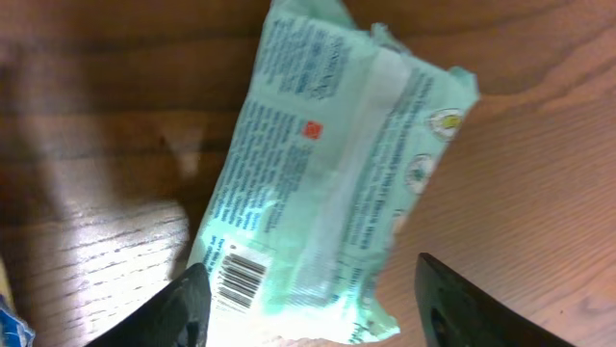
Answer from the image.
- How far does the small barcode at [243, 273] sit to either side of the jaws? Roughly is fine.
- left: 2 centimeters
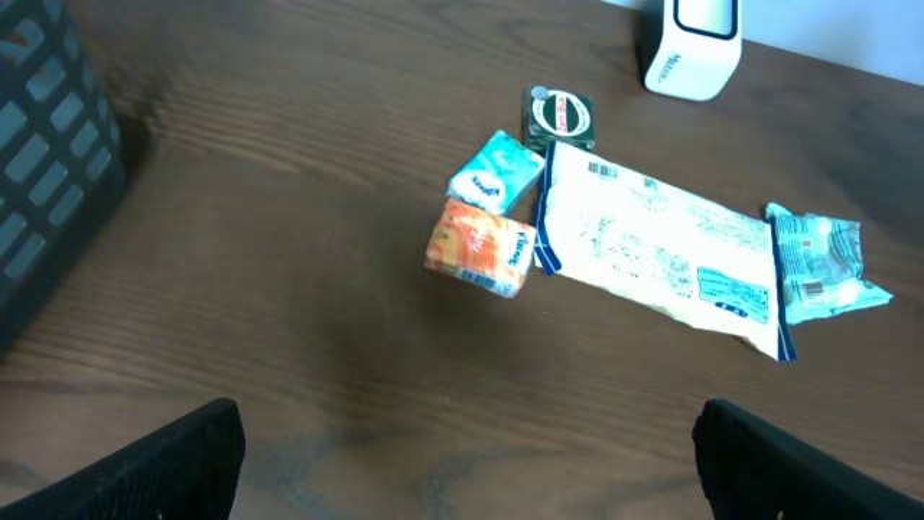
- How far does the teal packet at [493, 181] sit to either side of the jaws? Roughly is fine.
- right: 2 centimeters
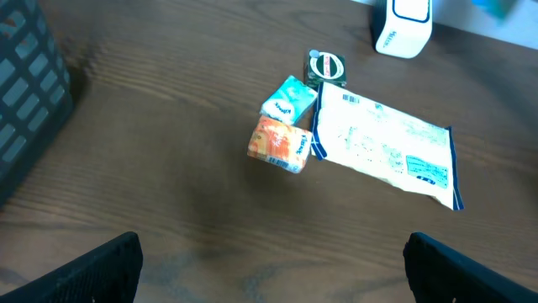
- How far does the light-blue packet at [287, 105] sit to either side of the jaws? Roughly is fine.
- right: 2 centimeters
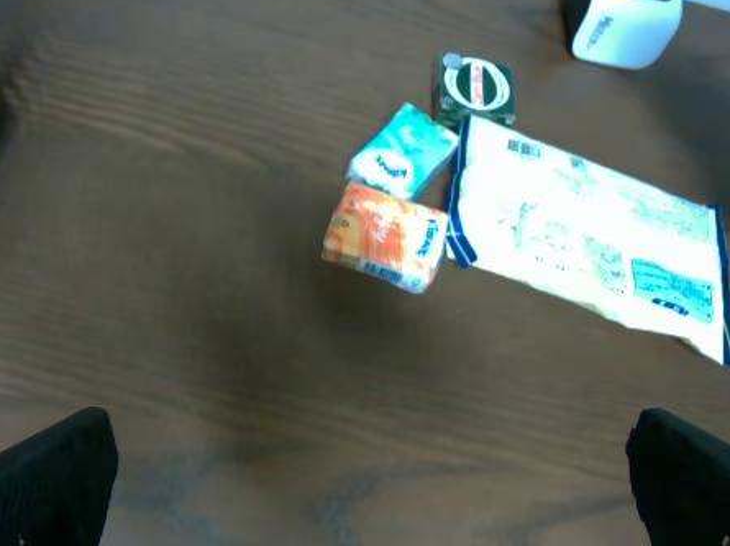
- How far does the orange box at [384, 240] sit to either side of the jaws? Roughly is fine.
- right: 1 centimeter
